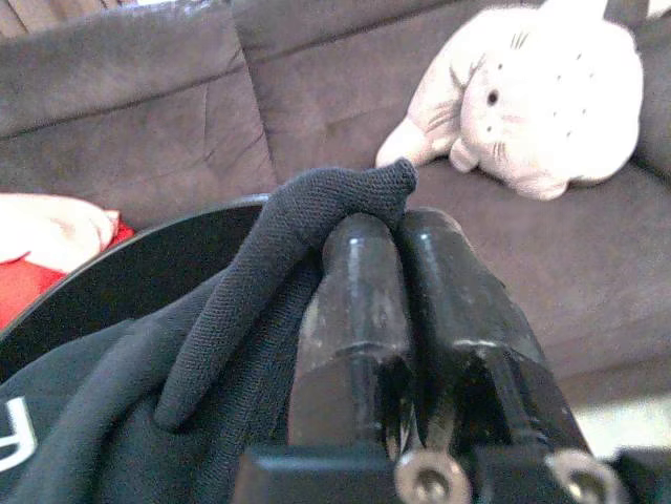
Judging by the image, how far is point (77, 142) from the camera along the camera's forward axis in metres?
1.006

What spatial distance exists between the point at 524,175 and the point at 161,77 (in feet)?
2.657

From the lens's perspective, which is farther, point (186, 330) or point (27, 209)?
point (27, 209)

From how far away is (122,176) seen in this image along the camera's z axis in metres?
1.000

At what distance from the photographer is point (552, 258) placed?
623 millimetres

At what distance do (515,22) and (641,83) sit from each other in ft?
0.738

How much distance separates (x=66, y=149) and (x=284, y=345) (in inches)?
44.97

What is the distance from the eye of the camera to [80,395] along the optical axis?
107 millimetres

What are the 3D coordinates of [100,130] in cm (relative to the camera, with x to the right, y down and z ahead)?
(-56.2, -27.6, 99.6)

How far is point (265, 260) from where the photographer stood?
0.291ft

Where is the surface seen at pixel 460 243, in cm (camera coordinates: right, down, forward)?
(2.3, -0.1, 7.9)

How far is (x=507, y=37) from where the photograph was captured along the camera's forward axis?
712 mm

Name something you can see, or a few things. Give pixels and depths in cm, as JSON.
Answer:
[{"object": "cloth", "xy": [314, 227], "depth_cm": 8.8}]

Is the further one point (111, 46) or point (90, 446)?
point (111, 46)

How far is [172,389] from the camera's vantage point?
98mm

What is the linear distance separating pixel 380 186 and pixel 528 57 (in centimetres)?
71.9

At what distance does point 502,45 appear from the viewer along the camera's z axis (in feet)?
2.339
